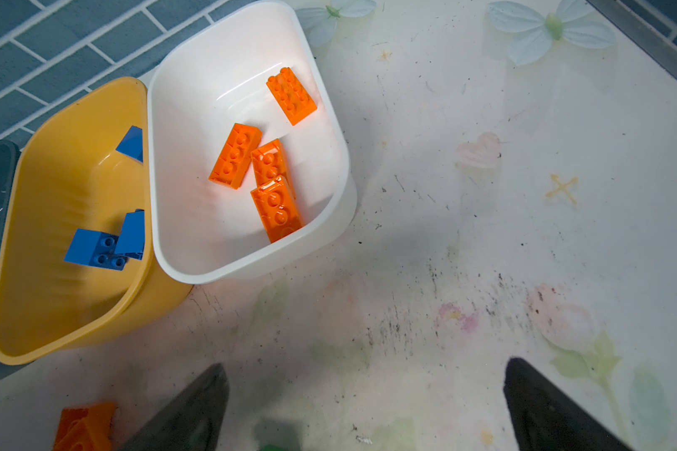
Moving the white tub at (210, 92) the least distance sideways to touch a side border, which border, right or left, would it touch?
Left
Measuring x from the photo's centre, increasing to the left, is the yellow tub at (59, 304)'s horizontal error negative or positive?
Positive
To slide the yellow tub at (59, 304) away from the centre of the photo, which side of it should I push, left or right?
Right
